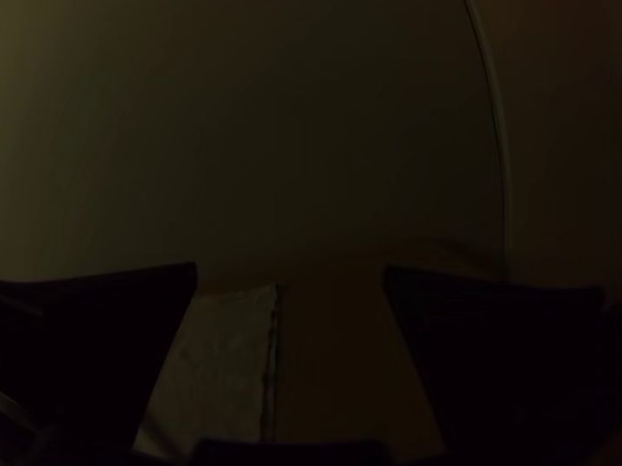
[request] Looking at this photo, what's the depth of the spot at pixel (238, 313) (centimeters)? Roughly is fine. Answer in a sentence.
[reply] That's 42 centimetres.
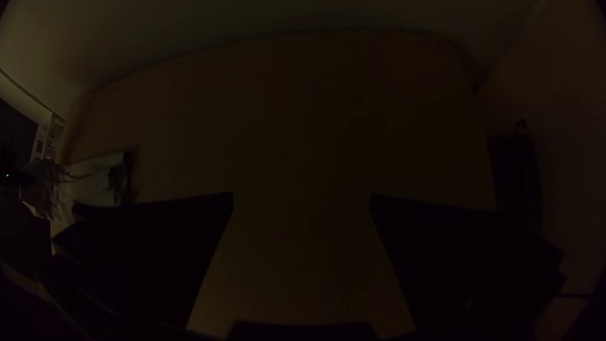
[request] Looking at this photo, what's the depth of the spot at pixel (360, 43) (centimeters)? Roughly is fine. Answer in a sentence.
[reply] That's 33 centimetres.
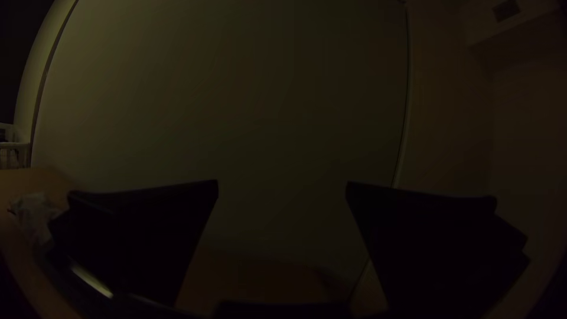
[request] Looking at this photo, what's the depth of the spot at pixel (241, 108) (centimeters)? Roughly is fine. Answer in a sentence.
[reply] That's 59 centimetres.
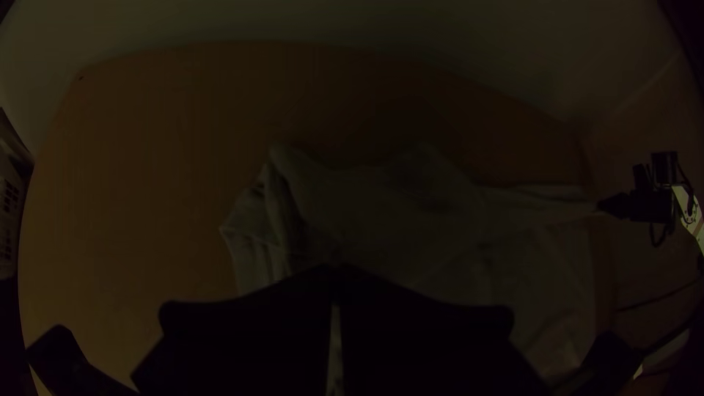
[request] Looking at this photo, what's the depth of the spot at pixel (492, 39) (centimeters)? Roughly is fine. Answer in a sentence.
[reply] That's 30 centimetres.
